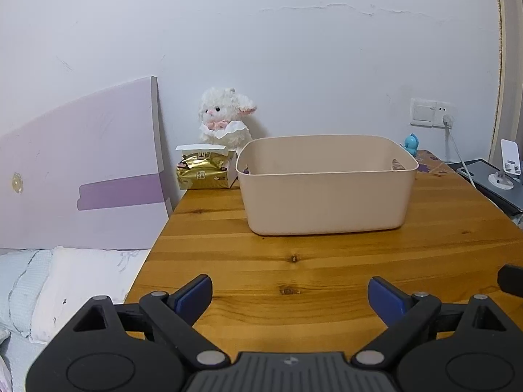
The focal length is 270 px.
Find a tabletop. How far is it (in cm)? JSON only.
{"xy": [326, 268], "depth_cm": 39.6}
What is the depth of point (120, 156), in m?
0.719
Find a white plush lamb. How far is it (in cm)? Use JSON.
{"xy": [224, 122], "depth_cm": 67.9}
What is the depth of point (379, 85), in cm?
75.0
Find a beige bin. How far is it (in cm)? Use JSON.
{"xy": [324, 186], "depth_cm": 39.6}
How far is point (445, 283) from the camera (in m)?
0.348
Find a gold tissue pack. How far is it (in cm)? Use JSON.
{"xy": [202, 170], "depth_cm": 62.7}
